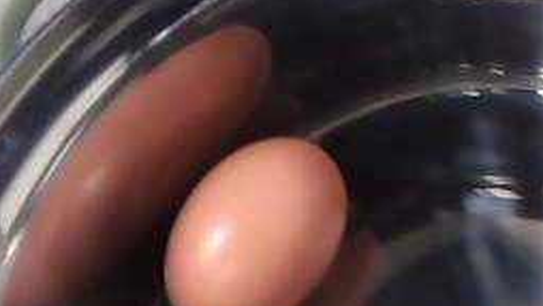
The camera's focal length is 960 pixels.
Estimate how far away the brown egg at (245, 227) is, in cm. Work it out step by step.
True span ~ 4.0 cm
Edges: (200, 182), (311, 293)
Apparent span = sqrt((311 - 200)**2 + (293 - 182)**2) = 157 px
Distance from the camera = focal length * true span / apparent span = 960 * 4.0 / 157 = 24.5 cm
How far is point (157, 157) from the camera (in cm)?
24.1
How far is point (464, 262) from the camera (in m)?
0.27
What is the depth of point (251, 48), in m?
0.24
